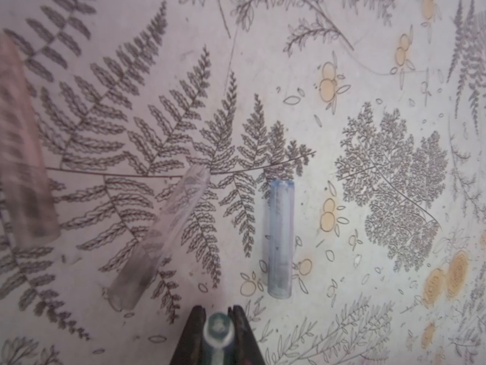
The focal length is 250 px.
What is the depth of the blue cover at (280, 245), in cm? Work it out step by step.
True size: about 4.5 cm
Opposite edges: (280, 299), (282, 180)
Size in the image = sqrt((282 - 280)^2 + (299 - 180)^2) = 119 px
Distance = focal length * true size / size in the image = 250 * 4.5 / 119 = 9.5 cm
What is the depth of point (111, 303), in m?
0.079
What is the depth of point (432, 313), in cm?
19.2
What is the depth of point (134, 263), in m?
0.079
